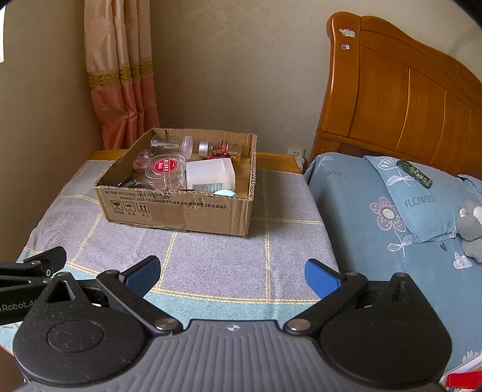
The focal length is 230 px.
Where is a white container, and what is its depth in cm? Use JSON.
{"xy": [209, 176], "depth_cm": 37.4}
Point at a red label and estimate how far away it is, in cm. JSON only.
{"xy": [165, 169], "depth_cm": 38.5}
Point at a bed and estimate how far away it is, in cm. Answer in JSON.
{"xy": [377, 226], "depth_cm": 54.3}
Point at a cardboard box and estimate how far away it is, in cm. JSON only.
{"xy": [181, 208], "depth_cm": 32.0}
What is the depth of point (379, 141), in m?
0.761
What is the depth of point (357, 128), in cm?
75.0
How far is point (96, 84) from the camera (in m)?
0.590
